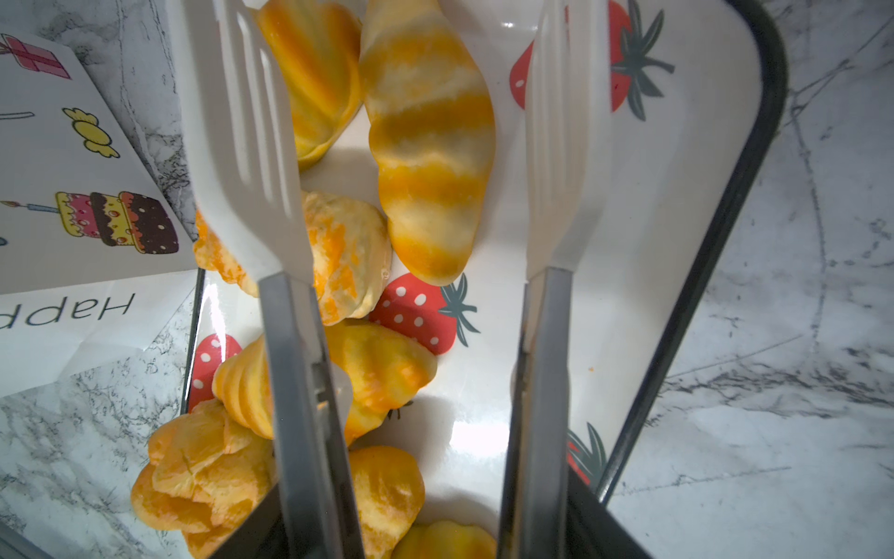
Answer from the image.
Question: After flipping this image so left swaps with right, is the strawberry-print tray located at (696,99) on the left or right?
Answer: left

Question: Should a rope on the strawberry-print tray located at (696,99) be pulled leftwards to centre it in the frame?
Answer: yes

